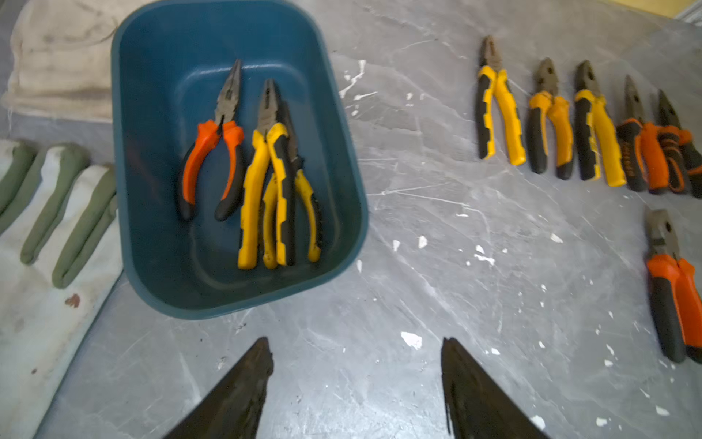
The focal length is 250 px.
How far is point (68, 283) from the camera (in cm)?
19.3
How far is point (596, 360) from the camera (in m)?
0.257
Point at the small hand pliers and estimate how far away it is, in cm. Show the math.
Position in the image: (547, 104)
Edge pixels: (527, 117), (569, 118)
Size in pixels = sqrt((569 - 527)**2 + (118 - 117)**2) = 42 px
True size ~ 5.3 cm
Depth = focal length * true size / size in pixels = 250 * 5.3 / 42 = 31.5 cm
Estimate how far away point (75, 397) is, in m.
0.185
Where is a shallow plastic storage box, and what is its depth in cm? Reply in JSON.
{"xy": [178, 43], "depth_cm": 22.7}
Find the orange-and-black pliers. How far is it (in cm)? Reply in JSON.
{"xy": [220, 127], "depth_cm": 23.7}
